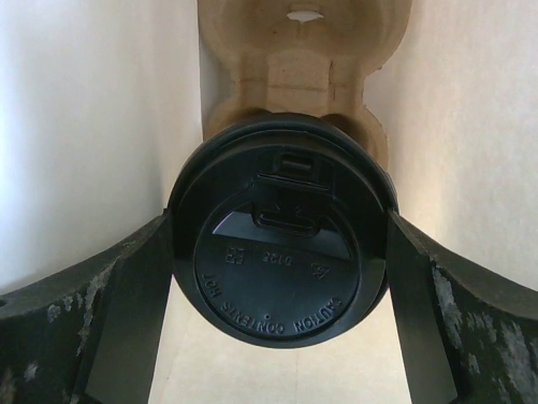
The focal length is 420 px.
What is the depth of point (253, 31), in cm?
21.1
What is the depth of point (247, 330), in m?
0.158
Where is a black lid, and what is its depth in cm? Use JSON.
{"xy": [280, 202], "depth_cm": 14.2}
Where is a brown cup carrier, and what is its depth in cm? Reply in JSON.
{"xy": [319, 35], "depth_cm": 20.9}
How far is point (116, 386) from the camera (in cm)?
9.8
